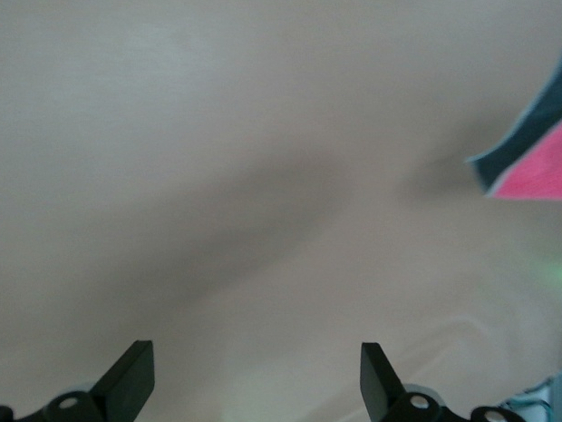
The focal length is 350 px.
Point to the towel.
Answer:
[532, 149]

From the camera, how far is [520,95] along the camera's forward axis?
62.0 cm

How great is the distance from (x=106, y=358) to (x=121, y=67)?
0.416 meters

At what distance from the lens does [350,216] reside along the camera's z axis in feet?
1.914

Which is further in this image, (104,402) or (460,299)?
(460,299)

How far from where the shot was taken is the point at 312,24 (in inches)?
19.41

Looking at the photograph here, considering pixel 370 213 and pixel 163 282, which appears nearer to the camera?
pixel 163 282

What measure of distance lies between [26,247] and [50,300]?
8.1 cm

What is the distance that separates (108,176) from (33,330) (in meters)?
0.243

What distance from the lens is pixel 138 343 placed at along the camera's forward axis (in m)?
0.203

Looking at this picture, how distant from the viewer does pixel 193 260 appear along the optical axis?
1.721 ft

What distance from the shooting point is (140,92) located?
452 mm

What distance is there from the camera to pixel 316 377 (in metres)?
0.643

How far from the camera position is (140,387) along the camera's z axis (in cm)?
14.5

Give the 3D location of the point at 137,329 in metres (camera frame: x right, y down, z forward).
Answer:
(-0.217, 0.180, 0.525)

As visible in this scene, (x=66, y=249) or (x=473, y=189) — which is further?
(x=473, y=189)

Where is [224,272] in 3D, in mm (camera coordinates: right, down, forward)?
(-88, 96, 544)

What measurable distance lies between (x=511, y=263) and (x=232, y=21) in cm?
69.4
